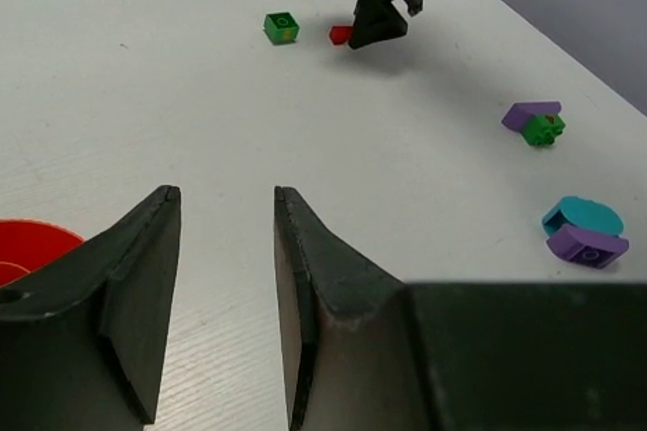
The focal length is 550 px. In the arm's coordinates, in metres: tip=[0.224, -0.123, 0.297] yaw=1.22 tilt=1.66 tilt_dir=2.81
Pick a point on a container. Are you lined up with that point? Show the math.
Container: at (20, 238)
Where the gripper would land if lowered vertically: below the picture
Offset right in the picture ≈ -0.107 m
Offset up in the picture ≈ 0.107 m
Picture right, in the arm's axes = (cos(yaw), sin(yaw)) = (cos(1.22), sin(1.22)) = (0.344, 0.939)
Picture up, in the arm's axes = (-sin(yaw), cos(yaw)) = (-0.939, 0.344)
Move = offset right × picture right + offset up × picture up = -0.107 × (0.344, 0.939) + 0.107 × (-0.939, 0.344) = (-0.137, -0.064) m
Target = tip + move = (0.224, -0.123) + (-0.137, -0.064) = (0.087, -0.187) m
Distance to move = √((-0.137)² + (-0.064)²) = 0.151 m
Lined up (within 0.02 m)? 0.151 ≥ 0.02, so no
